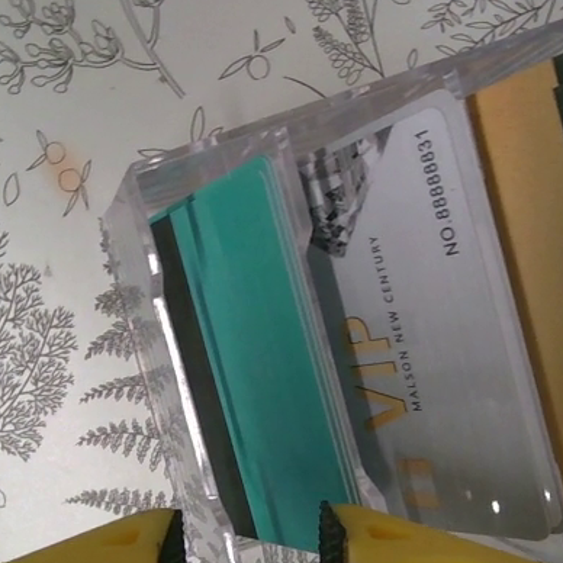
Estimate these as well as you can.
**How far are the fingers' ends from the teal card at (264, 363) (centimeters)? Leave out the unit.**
4.2

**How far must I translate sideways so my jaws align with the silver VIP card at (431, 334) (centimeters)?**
3.7 to the right

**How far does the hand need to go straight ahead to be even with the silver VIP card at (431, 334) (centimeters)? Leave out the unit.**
3.3

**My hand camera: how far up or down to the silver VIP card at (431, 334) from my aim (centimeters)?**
2.0 up

